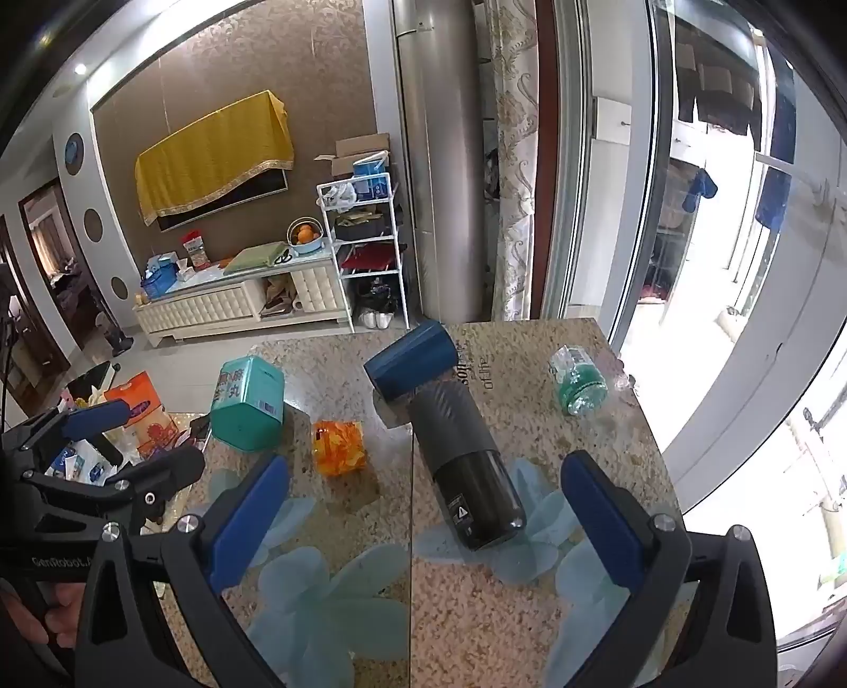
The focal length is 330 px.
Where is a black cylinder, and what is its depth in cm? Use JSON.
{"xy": [480, 505], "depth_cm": 26.6}
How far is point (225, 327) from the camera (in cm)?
181.6
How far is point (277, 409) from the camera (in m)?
0.376
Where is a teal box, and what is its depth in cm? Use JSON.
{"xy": [245, 414], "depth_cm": 34.7}
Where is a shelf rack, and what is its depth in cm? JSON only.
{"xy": [336, 244], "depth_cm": 140.3}
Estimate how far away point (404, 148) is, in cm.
120.1
